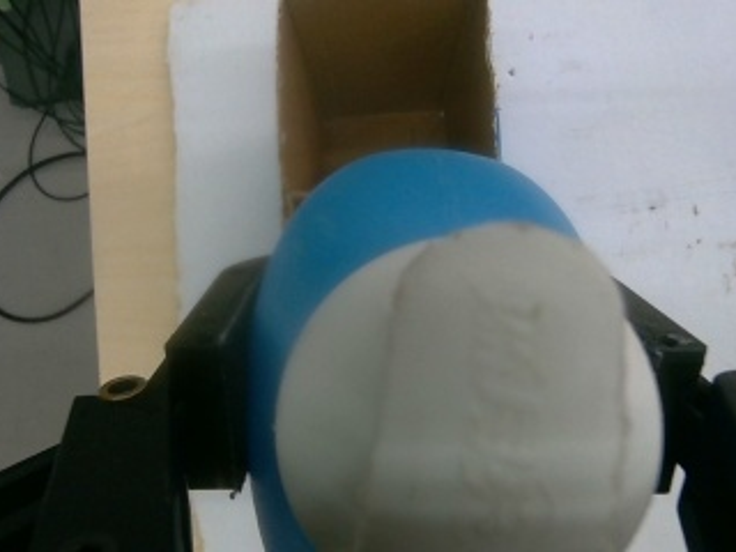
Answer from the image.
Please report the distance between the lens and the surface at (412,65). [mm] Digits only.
323

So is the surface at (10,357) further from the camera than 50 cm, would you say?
yes

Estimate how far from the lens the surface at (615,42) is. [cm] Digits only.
38.9

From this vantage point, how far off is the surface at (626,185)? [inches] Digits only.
15.0

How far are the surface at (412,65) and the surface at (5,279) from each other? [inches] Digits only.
46.3

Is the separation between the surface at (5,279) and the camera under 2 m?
yes

